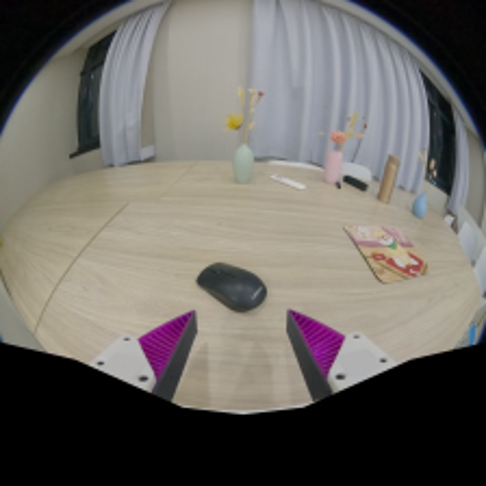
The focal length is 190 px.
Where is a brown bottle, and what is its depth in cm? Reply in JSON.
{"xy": [391, 168], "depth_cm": 54.0}
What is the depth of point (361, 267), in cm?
33.0
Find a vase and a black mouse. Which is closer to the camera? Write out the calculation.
Vase: at (244, 159), depth ≈ 57.2 cm
Black mouse: at (239, 289), depth ≈ 24.9 cm
Comparison: 24.9 < 57.2
Answer: black mouse
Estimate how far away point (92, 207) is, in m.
0.493
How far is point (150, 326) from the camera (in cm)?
22.1
